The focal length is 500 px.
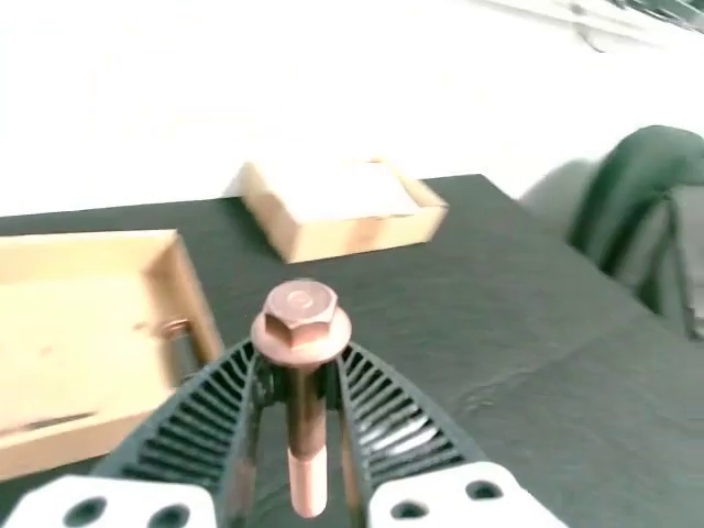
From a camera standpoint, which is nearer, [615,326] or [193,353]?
[193,353]

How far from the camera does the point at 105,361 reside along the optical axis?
0.328m

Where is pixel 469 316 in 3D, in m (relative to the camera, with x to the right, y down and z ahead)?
(0.131, 0.061, 0.508)

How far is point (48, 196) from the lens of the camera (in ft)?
1.328

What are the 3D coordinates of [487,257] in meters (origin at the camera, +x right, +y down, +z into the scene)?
(0.179, 0.002, 0.605)

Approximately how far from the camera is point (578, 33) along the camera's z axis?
69.7cm

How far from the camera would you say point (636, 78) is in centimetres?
90.2

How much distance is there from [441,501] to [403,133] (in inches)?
23.03

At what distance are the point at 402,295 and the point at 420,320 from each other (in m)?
0.033

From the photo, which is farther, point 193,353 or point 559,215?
point 559,215

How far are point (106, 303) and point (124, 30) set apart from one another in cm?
19.5

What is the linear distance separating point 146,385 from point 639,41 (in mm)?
867

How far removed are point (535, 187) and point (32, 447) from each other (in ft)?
2.972

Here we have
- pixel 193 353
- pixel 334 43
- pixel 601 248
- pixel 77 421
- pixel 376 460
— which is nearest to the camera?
pixel 376 460

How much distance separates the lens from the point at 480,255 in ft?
1.984

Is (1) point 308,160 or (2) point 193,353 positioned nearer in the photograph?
(2) point 193,353

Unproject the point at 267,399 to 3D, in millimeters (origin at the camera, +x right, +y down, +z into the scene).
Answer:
(-16, 32, 110)

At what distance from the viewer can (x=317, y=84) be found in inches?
19.35

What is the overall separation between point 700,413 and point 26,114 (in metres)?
0.666

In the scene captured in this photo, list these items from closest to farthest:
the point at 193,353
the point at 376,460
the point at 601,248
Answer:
the point at 376,460 → the point at 193,353 → the point at 601,248

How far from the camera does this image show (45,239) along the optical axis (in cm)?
33.5

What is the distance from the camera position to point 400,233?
1.785ft

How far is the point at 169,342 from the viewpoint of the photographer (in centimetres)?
35.4
